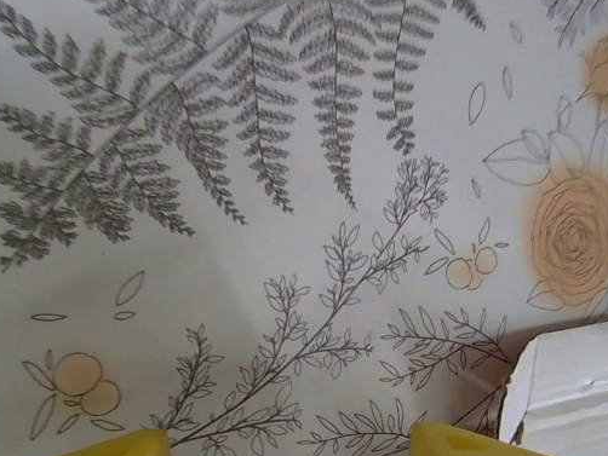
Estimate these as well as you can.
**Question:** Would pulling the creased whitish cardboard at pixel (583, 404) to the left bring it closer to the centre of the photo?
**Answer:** yes

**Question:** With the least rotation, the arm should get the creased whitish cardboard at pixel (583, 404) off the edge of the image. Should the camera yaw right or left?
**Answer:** left

